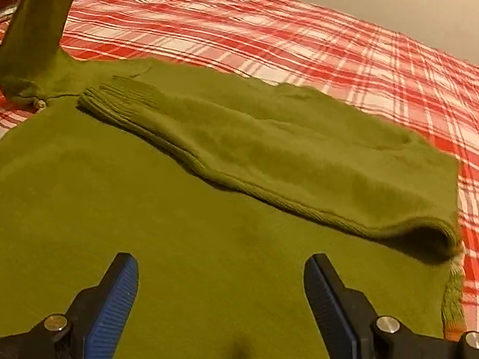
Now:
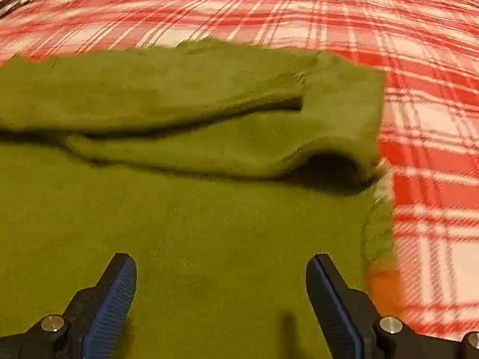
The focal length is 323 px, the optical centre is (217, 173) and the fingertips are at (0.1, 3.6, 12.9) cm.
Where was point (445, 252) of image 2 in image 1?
out of view
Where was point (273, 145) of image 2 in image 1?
[383, 210]
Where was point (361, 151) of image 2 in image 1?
[454, 233]
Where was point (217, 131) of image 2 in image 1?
[333, 185]
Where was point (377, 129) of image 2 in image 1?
[456, 213]
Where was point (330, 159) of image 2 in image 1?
[428, 233]
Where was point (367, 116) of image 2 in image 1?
[451, 201]
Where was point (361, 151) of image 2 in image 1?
[455, 233]
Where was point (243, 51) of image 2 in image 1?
[343, 111]
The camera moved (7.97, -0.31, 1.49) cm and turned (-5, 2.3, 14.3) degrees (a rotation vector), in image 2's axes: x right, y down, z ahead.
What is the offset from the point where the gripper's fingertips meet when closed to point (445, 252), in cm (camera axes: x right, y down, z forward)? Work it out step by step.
In image 1: out of view, so can't triangulate
Estimated depth ≈ 15.3 cm
Right of the camera ≈ 13.6 cm
Down from the camera ≈ 4.7 cm
Offset = (right, down, depth) − fingertips = (13.6, 4.7, 15.3) − (0.1, 3.6, 12.9) = (13.5, 1.1, 2.4) cm
Would closing now pinch that exact spot? no
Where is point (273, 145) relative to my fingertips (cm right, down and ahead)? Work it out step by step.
In image 1: (383, 210)
Lens distortion: too large to triangulate
Estimated depth ≈ 21.2 cm
Right of the camera = (x − centre x) × depth ÷ focal length = (273 − 217) × 21.2 ÷ 323 = 3.7 cm
Down from the camera = (y − centre y) × depth ÷ focal length = (145 − 173) × 21.2 ÷ 323 = -1.8 cm
Offset = (right, down, depth) − fingertips = (3.7, -1.8, 21.2) − (0.1, 3.6, 12.9) = (3.6, -5.4, 8.3) cm
Would closing now pinch that exact spot? no
